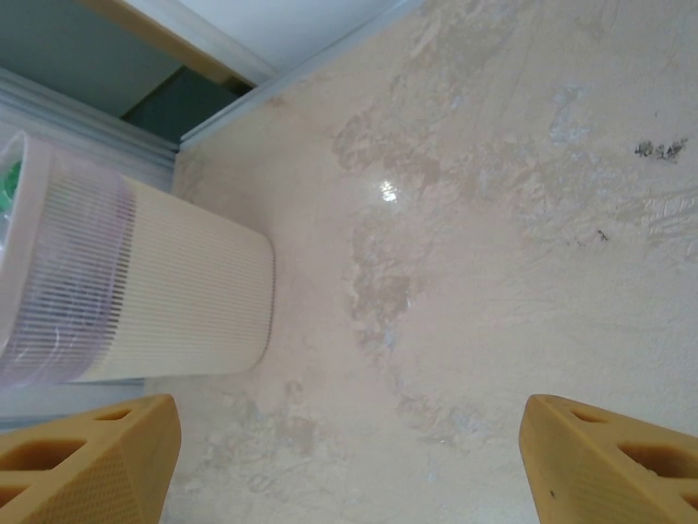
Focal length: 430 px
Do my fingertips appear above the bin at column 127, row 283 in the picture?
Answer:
no
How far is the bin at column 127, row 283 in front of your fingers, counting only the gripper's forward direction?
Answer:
roughly 31.0 cm
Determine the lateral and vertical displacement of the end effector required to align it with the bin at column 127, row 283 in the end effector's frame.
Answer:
23.0 cm to the left, 14.7 cm down
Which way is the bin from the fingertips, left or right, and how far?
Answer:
23.0 cm to the left
